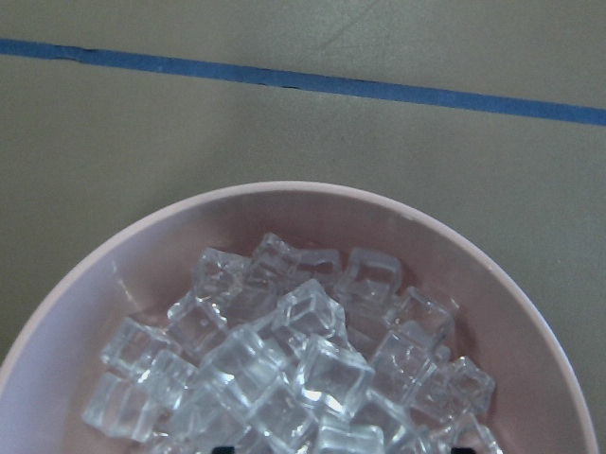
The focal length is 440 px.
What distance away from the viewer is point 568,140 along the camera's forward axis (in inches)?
9.84

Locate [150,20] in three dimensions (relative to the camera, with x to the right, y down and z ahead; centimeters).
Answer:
(-9.2, -12.3, 26.1)

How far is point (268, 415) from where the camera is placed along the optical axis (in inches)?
6.83

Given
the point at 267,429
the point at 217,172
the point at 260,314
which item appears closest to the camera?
the point at 267,429

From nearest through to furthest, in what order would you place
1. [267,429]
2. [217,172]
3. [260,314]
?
[267,429], [260,314], [217,172]

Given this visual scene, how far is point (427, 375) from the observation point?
185 mm

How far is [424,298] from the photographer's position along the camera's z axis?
0.615 ft

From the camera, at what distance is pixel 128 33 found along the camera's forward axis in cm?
26.0

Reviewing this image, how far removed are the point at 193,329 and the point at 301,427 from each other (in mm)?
62

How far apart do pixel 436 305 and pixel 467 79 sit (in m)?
0.143

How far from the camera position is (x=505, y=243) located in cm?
24.3

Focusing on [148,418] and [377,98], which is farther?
[377,98]

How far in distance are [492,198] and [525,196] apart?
0.019m

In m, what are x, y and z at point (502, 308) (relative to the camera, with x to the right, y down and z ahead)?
(0.070, 0.030, 0.155)

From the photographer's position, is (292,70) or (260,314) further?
(292,70)

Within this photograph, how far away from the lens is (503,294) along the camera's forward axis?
150 mm

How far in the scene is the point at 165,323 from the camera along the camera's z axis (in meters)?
0.195

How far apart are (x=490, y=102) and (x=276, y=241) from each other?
15.4 centimetres

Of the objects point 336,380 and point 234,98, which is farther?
point 234,98

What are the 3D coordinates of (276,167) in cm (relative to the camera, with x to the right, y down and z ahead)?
(-1.6, -3.3, 24.9)

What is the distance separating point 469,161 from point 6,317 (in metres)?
0.273

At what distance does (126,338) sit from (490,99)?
0.229 m

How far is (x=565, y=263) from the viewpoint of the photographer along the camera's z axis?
24.2 cm
